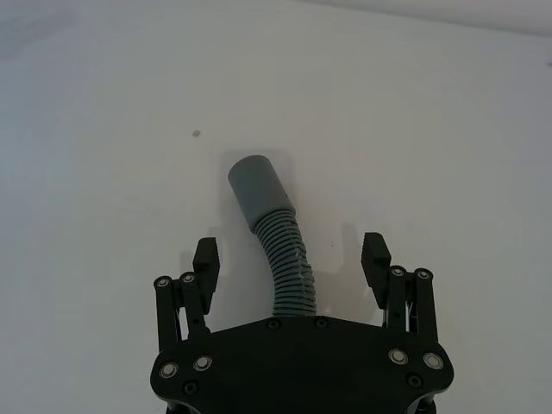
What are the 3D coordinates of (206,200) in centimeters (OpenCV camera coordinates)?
(-4.2, -0.4, 19.9)

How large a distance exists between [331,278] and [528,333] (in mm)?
94

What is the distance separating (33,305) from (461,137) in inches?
10.35

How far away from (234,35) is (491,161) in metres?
0.202

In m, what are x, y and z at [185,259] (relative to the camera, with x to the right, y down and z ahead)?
(-0.051, 0.029, 0.185)

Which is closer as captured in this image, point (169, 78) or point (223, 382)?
point (223, 382)

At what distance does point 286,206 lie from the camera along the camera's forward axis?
176 mm

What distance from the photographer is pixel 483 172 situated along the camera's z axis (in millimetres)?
198

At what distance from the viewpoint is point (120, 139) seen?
0.225 m

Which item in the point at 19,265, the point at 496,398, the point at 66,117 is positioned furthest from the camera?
the point at 66,117

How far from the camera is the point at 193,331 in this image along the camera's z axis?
0.127m

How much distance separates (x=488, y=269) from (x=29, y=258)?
250 mm

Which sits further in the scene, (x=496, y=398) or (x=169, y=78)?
(x=169, y=78)

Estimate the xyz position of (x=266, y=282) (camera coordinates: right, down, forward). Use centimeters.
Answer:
(-0.6, 4.0, 17.8)

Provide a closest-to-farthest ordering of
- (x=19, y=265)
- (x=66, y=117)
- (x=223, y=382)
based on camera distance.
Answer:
(x=223, y=382) < (x=19, y=265) < (x=66, y=117)

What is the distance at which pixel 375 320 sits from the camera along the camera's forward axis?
0.546 feet

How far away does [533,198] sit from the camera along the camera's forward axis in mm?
189

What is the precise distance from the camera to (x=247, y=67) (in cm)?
24.4

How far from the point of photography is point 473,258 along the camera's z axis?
0.576ft

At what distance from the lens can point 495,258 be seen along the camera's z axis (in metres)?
0.175

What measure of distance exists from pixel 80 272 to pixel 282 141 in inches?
5.45

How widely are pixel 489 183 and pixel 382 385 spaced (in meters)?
0.151
